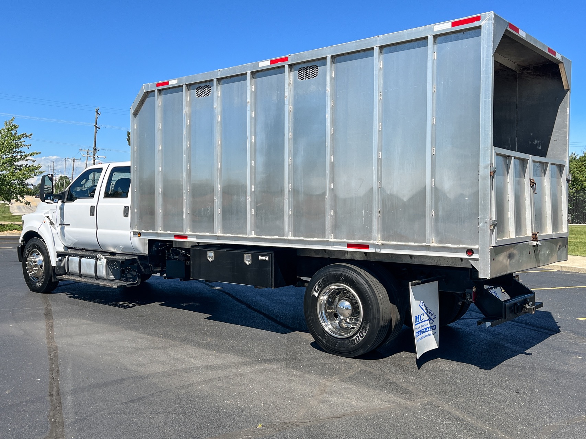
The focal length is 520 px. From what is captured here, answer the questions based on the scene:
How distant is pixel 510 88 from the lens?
695 centimetres

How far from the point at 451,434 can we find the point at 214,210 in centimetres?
434

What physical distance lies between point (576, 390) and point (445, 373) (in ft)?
3.98

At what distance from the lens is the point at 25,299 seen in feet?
30.9

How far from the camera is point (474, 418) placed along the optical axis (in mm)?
4258

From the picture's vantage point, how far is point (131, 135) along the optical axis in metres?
8.23

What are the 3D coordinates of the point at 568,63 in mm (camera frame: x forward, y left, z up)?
(6520, -3479, 1967)

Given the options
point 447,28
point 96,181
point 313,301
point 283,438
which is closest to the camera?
point 283,438

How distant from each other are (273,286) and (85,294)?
17.0 ft

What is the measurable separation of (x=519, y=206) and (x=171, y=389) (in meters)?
4.12

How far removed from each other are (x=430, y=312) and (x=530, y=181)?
1.89 meters

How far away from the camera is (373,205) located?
5.70m

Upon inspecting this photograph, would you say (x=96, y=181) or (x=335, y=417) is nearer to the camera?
(x=335, y=417)

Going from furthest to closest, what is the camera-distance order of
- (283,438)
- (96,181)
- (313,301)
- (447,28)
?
(96,181) → (313,301) → (447,28) → (283,438)

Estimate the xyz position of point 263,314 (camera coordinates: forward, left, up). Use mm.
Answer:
(8258, 478, -1519)

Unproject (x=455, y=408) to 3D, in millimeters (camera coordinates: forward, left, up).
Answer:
(4469, -1409, -1637)

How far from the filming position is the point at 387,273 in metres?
5.90

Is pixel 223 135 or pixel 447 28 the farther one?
pixel 223 135

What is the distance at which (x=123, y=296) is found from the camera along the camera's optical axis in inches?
388

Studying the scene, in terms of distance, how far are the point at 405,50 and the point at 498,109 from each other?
7.62 feet

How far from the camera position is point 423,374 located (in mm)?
5406

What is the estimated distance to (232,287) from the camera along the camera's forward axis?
10828 millimetres
